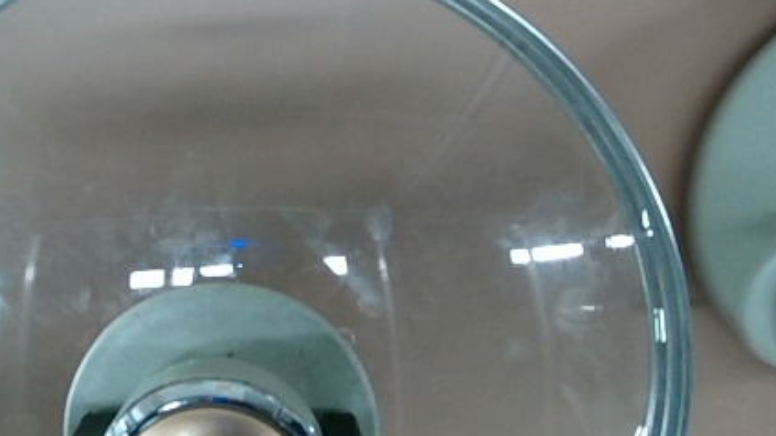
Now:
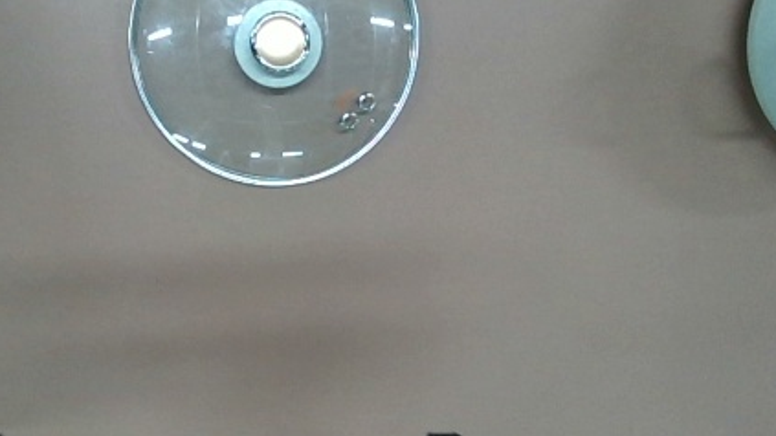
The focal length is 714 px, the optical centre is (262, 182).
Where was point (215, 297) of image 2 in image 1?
out of view
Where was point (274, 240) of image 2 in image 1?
out of view
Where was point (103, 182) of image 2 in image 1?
out of view
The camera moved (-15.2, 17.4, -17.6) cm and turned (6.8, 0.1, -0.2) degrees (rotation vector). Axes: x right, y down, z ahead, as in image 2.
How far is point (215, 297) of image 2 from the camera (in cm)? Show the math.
Same point in image 1: out of view, so can't triangulate
Estimated depth ≈ 63.0 cm
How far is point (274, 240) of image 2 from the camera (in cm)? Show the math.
Same point in image 1: out of view, so can't triangulate
Estimated depth ≈ 62.3 cm
